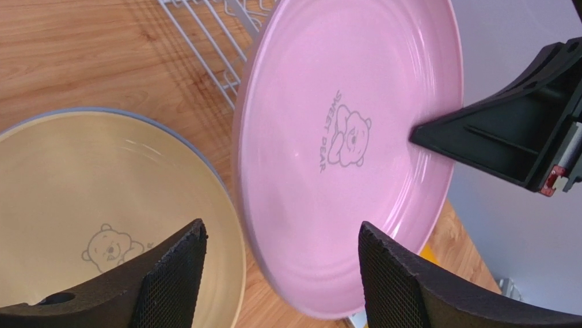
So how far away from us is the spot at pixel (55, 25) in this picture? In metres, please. 0.319 m
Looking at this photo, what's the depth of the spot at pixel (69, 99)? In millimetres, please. 304 mm
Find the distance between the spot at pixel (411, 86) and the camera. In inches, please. 9.9 in
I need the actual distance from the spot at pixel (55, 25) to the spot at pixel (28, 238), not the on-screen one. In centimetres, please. 18.6 cm
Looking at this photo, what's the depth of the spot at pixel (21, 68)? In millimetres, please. 288 mm
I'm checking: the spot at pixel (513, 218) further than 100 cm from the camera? No
